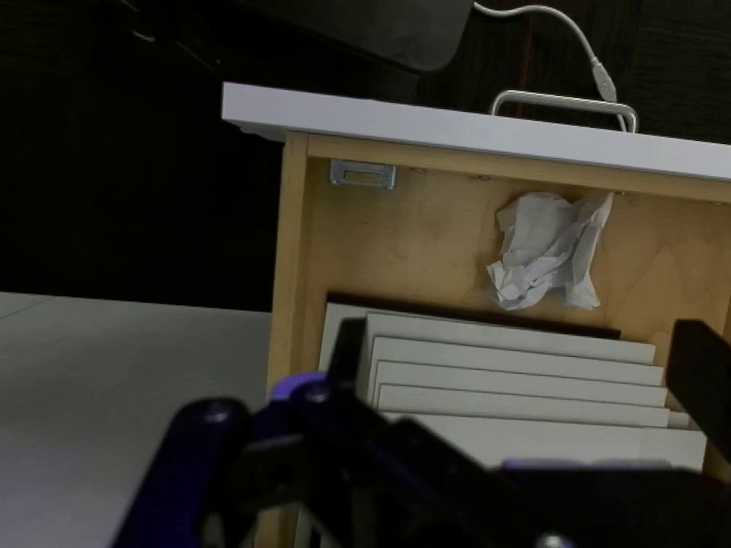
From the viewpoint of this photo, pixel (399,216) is 40.6 centimetres away.
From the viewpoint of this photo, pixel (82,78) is 105.2 centimetres away.
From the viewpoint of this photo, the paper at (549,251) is 38.9 centimetres away.
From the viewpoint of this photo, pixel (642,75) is 106.4 centimetres away.
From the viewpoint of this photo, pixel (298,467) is 11.6 centimetres away.
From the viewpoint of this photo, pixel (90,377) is 69.6 centimetres away.
